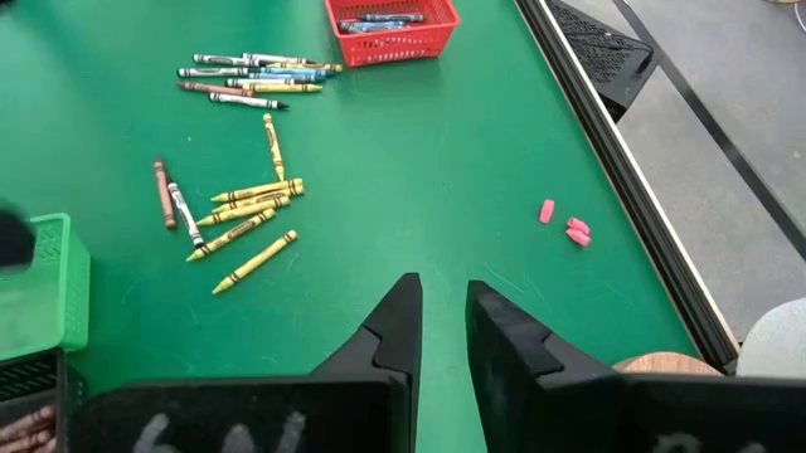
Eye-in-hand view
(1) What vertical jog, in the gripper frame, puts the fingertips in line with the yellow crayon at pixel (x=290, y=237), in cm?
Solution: down 10.1 centimetres
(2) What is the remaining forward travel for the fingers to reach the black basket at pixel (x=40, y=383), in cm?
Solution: about 15.2 centimetres
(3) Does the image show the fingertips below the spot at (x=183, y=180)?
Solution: yes
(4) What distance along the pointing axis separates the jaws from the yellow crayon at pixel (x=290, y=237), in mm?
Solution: about 272 millimetres
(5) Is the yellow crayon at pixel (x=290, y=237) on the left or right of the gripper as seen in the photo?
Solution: left
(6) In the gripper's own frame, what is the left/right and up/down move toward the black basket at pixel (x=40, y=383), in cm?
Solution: left 29.7 centimetres / down 17.3 centimetres
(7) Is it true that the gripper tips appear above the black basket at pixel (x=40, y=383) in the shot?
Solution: yes
